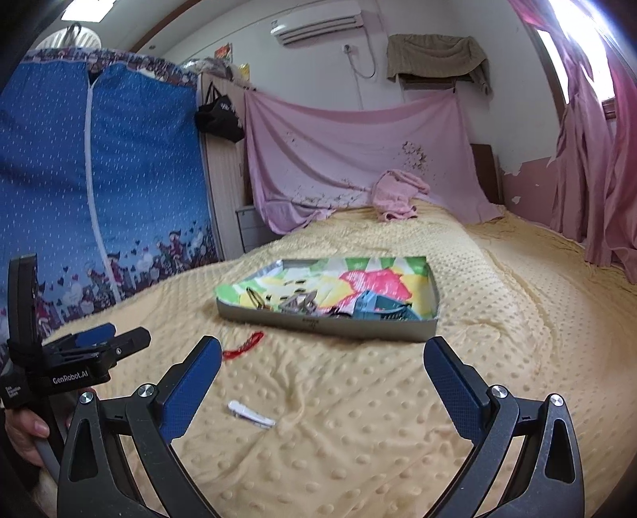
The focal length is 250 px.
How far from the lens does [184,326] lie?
0.36 m

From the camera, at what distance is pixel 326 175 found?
1.56m

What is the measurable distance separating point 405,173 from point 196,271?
127.3 cm

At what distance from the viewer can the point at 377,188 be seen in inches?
52.97

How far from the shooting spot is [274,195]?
1569mm

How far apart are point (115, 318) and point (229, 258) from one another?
1.32 meters

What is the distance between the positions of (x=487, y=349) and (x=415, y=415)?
0.13 meters

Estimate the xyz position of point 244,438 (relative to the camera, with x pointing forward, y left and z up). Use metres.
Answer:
(0.175, 0.068, -0.153)

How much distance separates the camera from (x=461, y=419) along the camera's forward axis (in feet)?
0.20

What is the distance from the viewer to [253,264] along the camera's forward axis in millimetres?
635

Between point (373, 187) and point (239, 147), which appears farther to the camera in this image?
point (239, 147)

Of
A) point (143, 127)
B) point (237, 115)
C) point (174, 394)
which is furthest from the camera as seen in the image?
point (237, 115)

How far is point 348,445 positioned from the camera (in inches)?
6.02

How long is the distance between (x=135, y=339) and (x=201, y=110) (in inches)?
60.50

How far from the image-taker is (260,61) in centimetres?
165.5

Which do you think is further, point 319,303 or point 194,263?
point 194,263

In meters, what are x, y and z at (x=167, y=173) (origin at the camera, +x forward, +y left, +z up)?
(0.982, 0.758, 0.475)
